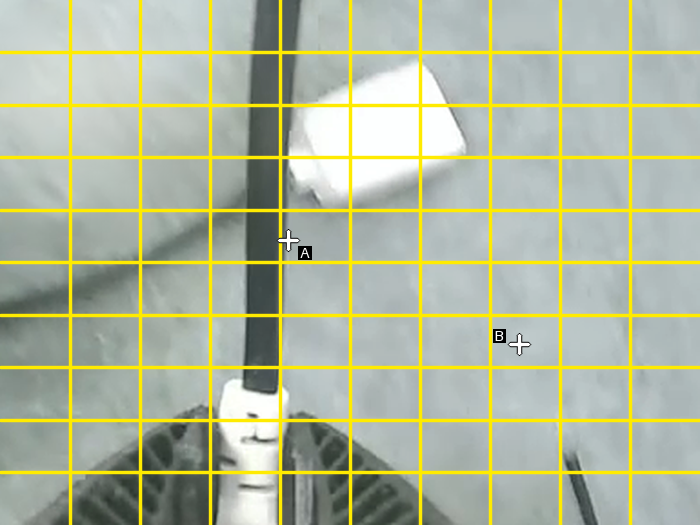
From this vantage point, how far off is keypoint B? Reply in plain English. I'd estimate 28.5 centimeters.
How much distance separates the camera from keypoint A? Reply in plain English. The depth is 27.3 centimeters.
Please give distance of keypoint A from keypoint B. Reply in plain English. Around 8.8 centimeters, point to point.
